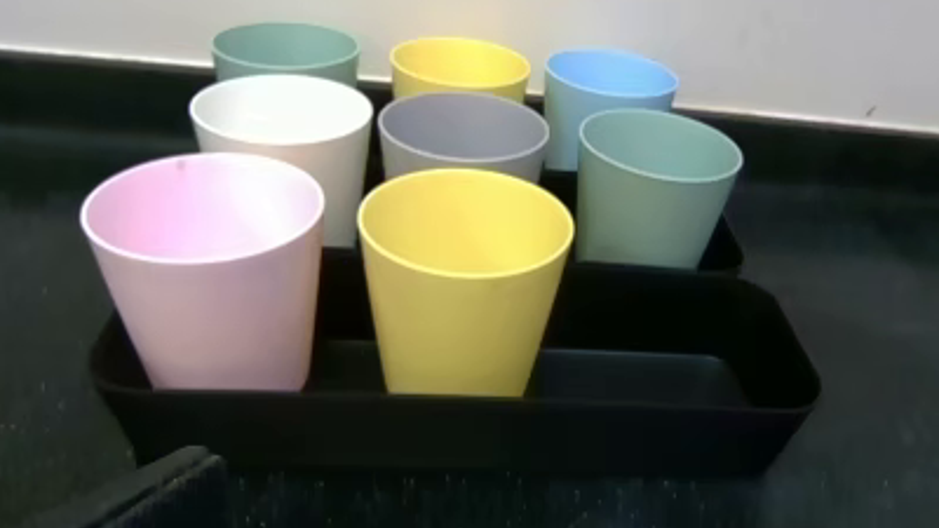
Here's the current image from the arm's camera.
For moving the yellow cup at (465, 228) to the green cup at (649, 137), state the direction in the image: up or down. up
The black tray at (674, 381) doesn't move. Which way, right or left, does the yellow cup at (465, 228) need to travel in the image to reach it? right
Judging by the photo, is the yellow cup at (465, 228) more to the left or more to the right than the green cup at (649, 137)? left
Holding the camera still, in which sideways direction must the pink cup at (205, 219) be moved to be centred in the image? right
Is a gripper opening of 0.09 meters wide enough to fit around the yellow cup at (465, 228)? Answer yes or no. yes
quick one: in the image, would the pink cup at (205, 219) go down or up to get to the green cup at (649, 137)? up
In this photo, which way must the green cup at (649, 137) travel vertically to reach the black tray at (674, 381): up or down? down
